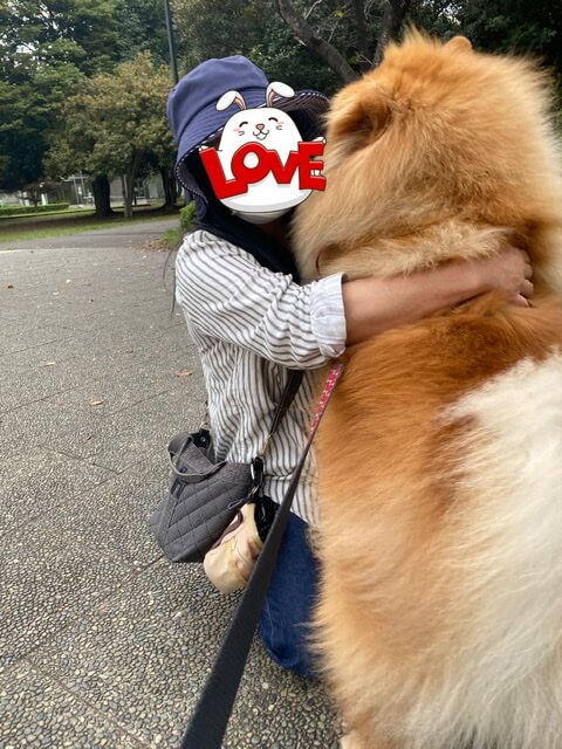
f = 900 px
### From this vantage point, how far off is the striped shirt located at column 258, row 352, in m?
approximately 1.71 m

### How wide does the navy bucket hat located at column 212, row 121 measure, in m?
approximately 0.30 m

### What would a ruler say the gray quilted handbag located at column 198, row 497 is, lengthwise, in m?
approximately 0.29 m

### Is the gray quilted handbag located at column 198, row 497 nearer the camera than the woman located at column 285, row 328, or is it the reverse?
the woman

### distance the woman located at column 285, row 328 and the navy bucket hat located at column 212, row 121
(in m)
approximately 0.42 m

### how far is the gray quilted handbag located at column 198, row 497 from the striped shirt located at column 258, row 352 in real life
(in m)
approximately 0.42 m

